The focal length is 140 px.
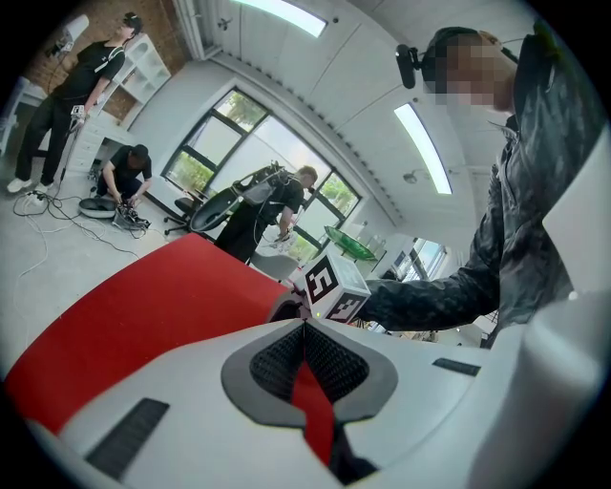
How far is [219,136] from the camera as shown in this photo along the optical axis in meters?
2.071

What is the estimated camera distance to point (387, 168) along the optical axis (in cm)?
224.8

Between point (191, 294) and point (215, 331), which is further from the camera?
point (191, 294)

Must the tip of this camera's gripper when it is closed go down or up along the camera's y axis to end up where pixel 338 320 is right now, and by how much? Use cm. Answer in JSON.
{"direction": "down", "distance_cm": 5.1}

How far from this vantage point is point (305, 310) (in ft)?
0.742

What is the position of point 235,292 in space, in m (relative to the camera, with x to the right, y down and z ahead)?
(-0.175, 0.118, 0.333)

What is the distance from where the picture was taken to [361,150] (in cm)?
228.7

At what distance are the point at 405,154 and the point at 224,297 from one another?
2.675 meters

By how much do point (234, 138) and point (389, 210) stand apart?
11.954ft

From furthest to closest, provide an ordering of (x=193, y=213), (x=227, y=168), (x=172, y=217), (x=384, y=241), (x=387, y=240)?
(x=387, y=240), (x=384, y=241), (x=227, y=168), (x=172, y=217), (x=193, y=213)

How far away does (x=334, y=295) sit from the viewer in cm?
16.5

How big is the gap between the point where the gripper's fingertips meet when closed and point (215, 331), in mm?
201

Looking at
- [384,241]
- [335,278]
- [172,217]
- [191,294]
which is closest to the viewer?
[335,278]

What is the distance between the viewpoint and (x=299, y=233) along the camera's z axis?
3.065 meters

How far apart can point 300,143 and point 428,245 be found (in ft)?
16.007

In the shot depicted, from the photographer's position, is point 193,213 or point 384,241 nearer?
point 193,213

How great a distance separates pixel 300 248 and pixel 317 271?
2978 millimetres

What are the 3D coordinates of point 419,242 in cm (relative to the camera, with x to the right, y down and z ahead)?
(368.9, -12.7, 394.9)

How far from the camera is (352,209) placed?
3.219 metres

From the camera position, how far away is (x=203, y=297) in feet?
0.801

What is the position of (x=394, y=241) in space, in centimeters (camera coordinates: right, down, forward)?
(239.9, -13.1, 350.7)

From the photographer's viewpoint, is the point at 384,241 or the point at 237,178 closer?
the point at 237,178

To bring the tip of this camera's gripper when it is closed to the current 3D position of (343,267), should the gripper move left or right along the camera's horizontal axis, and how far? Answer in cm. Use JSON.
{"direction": "right", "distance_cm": 4.5}

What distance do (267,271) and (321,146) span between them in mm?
2517

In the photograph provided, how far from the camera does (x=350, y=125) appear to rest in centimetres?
190.2

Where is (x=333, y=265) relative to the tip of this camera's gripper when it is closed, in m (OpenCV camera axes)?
(0.029, -0.028, 0.076)

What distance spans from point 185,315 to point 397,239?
4.304 meters
